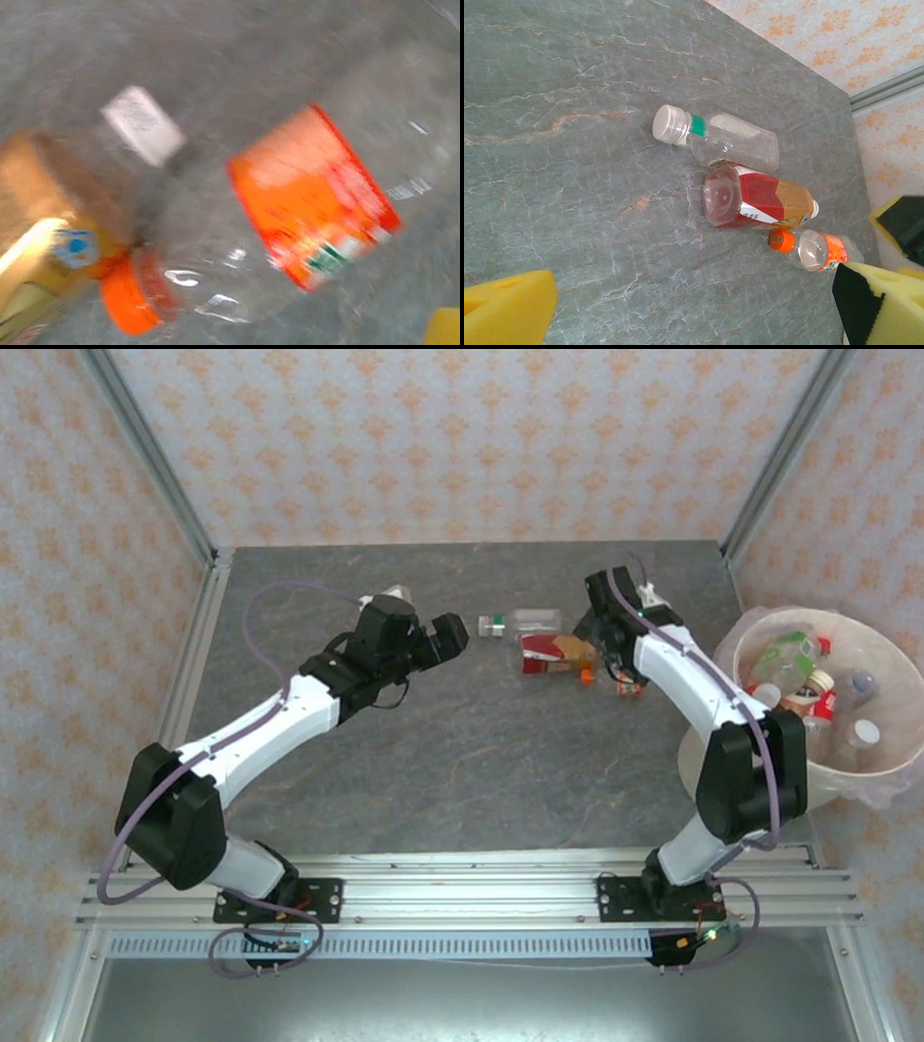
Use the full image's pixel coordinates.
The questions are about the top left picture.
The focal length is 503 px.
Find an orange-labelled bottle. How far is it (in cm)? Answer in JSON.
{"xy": [308, 193], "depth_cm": 16.5}
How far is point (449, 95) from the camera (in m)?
0.161
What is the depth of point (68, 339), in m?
0.229
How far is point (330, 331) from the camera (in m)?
0.211
